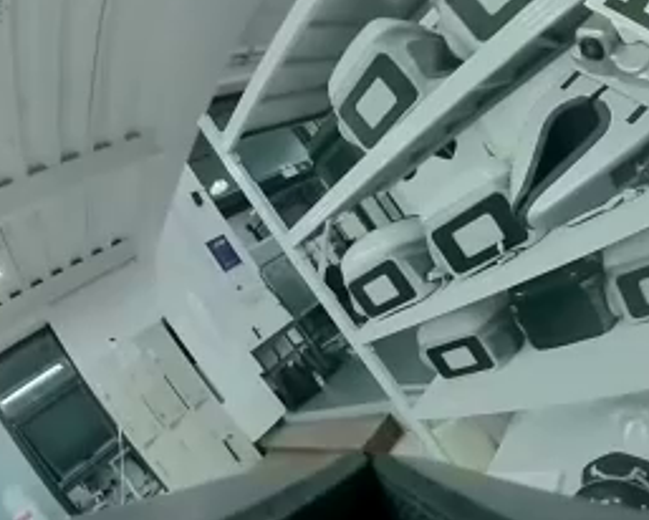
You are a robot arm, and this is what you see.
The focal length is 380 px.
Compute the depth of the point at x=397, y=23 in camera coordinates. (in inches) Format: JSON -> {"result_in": 32.0}
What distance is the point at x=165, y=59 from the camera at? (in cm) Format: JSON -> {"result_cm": 214.2}
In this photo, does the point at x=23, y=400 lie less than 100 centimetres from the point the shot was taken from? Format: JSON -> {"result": false}
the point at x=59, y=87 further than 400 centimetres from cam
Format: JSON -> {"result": false}
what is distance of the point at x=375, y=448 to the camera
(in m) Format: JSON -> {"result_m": 2.381}
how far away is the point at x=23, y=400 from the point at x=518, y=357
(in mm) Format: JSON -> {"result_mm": 4472}
